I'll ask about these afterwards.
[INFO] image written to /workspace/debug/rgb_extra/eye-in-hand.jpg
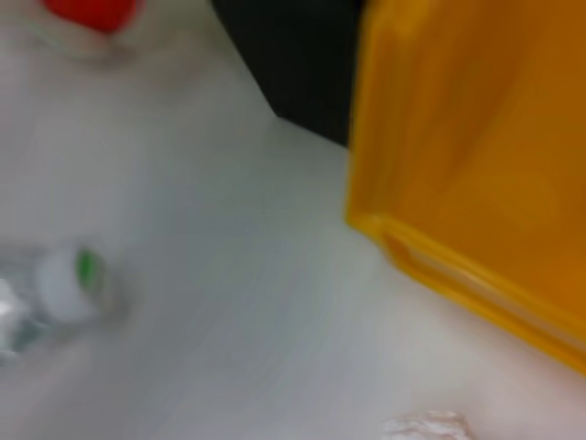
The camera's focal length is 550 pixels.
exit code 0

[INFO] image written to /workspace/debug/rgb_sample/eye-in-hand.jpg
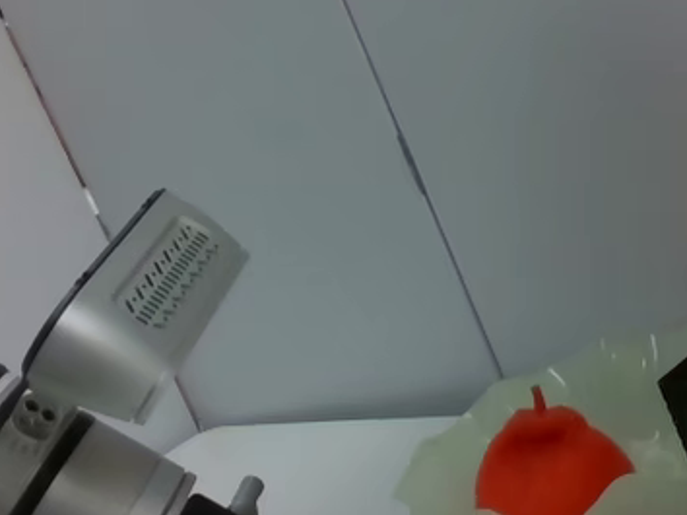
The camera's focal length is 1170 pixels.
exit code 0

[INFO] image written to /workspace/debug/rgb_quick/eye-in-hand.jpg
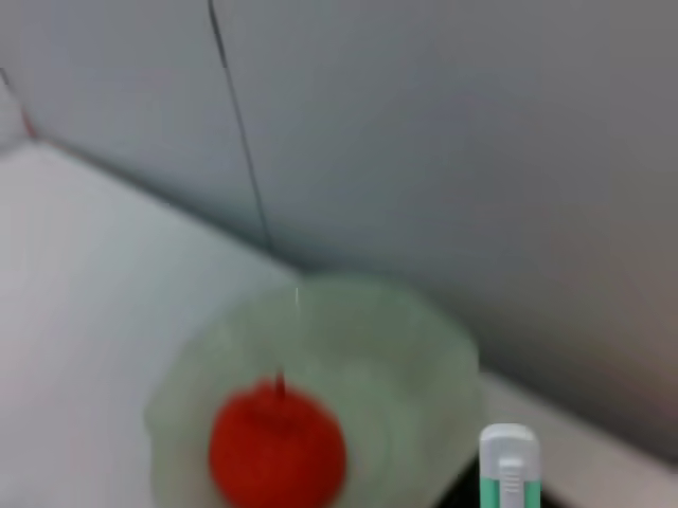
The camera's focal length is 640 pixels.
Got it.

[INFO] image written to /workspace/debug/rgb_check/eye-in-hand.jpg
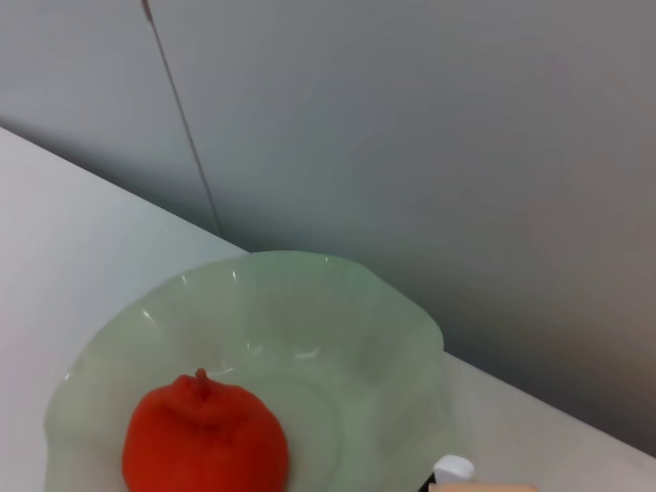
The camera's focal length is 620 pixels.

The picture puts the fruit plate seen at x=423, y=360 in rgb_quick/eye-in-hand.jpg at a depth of 44.8 centimeters.
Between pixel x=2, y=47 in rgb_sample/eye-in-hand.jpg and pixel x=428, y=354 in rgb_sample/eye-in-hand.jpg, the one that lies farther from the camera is pixel x=2, y=47 in rgb_sample/eye-in-hand.jpg.
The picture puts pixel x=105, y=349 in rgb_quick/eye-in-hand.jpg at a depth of 53.8 centimeters.
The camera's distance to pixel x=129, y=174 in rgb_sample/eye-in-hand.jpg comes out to 107.3 centimeters.
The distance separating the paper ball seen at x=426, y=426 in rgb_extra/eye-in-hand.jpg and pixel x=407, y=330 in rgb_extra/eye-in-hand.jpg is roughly 3.8 centimeters.
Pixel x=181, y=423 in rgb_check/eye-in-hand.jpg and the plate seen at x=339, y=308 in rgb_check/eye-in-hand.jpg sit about 12.2 centimeters from each other.
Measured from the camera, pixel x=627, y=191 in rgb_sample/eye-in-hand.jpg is 71.9 centimeters away.
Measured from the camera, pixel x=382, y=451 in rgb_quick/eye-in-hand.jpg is 43.6 centimeters away.
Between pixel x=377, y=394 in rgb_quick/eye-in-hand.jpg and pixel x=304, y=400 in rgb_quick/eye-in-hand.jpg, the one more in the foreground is pixel x=304, y=400 in rgb_quick/eye-in-hand.jpg.
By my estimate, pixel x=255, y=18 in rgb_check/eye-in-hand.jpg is 37.4 centimeters from the camera.
